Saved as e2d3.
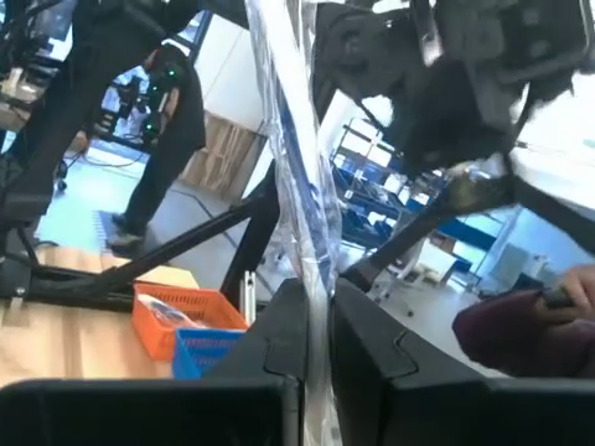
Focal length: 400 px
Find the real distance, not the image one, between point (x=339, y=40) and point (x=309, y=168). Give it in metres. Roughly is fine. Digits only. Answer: 0.24
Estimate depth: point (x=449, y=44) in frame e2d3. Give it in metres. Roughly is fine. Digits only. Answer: 0.23
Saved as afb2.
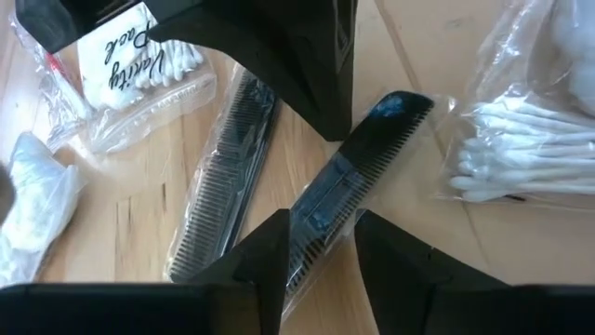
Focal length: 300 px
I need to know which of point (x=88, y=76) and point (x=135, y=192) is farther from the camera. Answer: point (x=88, y=76)
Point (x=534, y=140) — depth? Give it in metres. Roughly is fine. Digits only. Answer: 0.09
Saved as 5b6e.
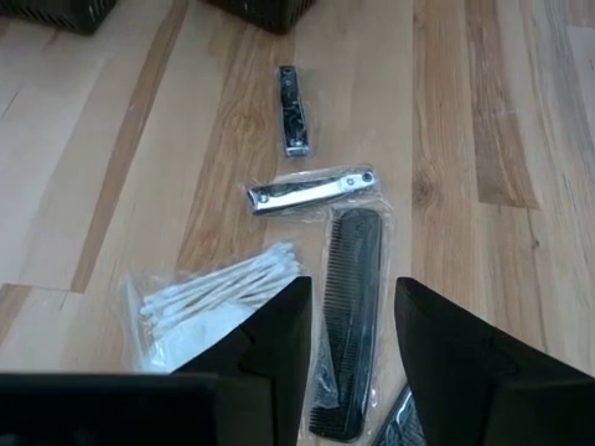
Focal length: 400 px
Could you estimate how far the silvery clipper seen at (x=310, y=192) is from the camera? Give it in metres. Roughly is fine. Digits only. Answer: 0.24
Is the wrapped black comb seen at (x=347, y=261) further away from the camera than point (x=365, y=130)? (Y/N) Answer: N
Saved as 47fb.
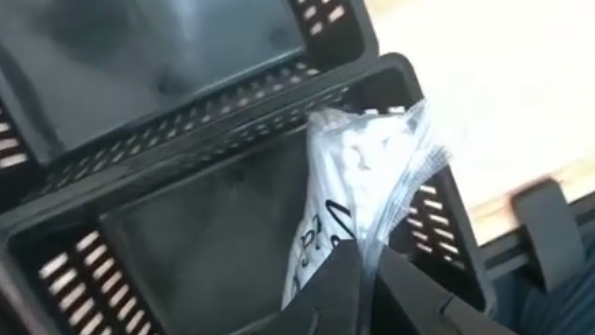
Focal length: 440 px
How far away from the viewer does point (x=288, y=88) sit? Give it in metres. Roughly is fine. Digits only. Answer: 0.16
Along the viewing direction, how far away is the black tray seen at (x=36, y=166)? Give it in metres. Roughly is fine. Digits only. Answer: 0.20
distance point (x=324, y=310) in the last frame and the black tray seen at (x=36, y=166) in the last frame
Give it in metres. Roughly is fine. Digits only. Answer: 0.17
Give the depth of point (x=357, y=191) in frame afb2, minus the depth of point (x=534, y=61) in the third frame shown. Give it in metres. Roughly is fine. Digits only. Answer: -0.19
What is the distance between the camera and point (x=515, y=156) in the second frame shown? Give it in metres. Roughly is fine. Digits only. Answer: 0.09
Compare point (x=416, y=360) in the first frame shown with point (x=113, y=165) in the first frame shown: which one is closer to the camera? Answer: point (x=416, y=360) in the first frame shown
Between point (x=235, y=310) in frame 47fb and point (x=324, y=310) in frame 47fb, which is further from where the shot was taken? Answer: point (x=235, y=310) in frame 47fb
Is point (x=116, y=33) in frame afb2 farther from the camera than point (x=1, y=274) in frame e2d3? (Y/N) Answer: N
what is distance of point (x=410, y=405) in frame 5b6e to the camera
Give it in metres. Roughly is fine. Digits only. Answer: 0.20
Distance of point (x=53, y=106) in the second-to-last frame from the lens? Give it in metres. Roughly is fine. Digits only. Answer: 0.27
